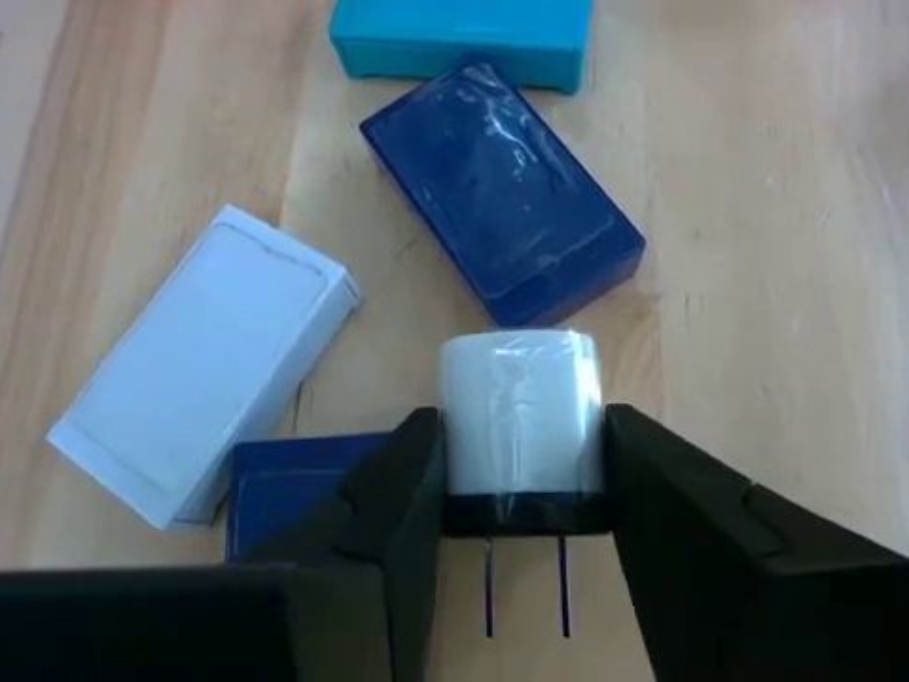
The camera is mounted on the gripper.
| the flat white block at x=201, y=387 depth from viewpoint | 12.4cm |
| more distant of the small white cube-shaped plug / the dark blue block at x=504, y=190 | the dark blue block |
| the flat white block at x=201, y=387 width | 3.7cm |
